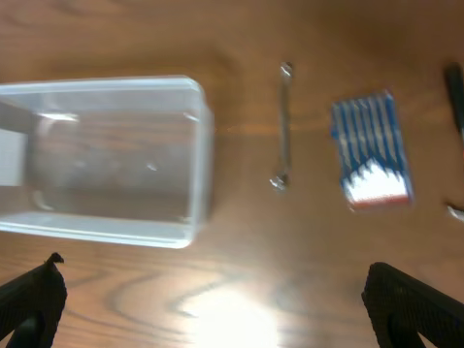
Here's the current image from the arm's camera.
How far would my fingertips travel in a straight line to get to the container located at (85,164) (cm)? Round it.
Estimated at 43 cm.
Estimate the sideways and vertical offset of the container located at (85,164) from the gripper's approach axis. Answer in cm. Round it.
Move 19 cm to the left and 12 cm down.
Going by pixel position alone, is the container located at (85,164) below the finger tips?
No.
